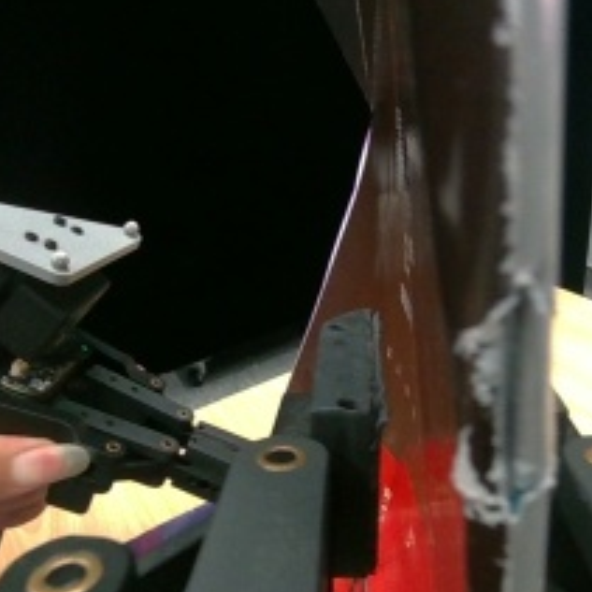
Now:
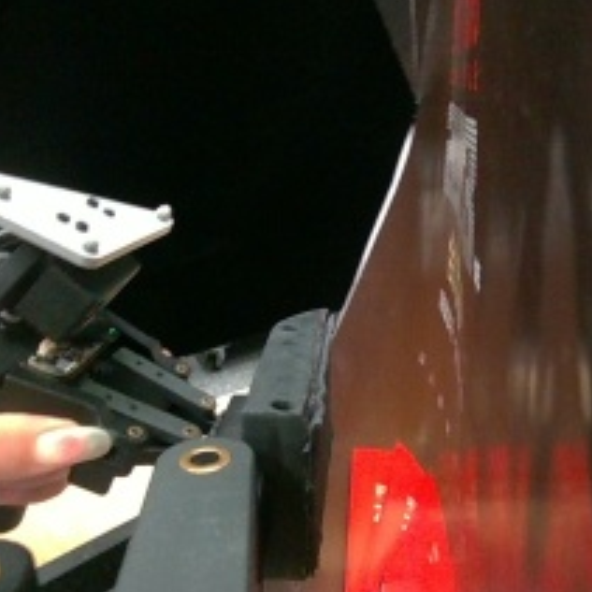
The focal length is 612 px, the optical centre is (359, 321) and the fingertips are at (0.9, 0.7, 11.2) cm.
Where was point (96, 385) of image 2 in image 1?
[71, 403]
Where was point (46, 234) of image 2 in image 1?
[15, 253]
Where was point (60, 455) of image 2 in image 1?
[38, 475]
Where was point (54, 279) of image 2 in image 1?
[24, 298]
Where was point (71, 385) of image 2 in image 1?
[46, 404]
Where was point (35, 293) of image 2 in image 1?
[5, 313]
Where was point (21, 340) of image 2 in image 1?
out of view
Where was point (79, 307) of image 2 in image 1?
[51, 325]
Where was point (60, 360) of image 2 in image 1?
[33, 380]
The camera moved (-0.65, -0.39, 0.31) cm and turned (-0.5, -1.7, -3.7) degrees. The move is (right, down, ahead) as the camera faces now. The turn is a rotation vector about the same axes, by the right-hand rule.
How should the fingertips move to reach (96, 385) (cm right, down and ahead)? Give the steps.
Same point in image 1: (71, 403)
Lens distortion: small
Without the rotation = (71, 403) rotated by (0.5, 1.7, 3.7) degrees = (89, 379)
Shift in x = 89 - 96 = -7 px, too small to triangulate
Estimated depth ≈ 24.2 cm
Right of the camera = (x - centre x) * depth / focal length = (96 - 359) * 24.2 / 612 = -10.4 cm
Down from the camera = (y - centre y) * depth / focal length = (385 - 321) * 24.2 / 612 = 2.5 cm
Offset = (right, down, depth) - fingertips = (-10.4, 2.5, 24.2) - (0.9, 0.7, 11.2) = (-11.3, 1.8, 13.0) cm
Would closing now pinch that exact spot? no
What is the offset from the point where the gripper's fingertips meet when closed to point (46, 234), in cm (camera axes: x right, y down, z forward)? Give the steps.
Same point in image 1: (15, 253)
Lens distortion: small
Without the rotation = (15, 253) rotated by (0.5, 1.7, 3.7) degrees = (43, 228)
Shift in y = 228 - 234 = -6 px, too small to triangulate
Estimated depth ≈ 21.5 cm
Right of the camera = (x - centre x) * depth / focal length = (46 - 359) * 21.5 / 612 = -11.0 cm
Down from the camera = (y - centre y) * depth / focal length = (234 - 321) * 21.5 / 612 = -3.1 cm
Offset = (right, down, depth) - fingertips = (-11.0, -3.1, 21.5) - (0.9, 0.7, 11.2) = (-11.9, -3.8, 10.3) cm
Would closing now pinch that exact spot? no
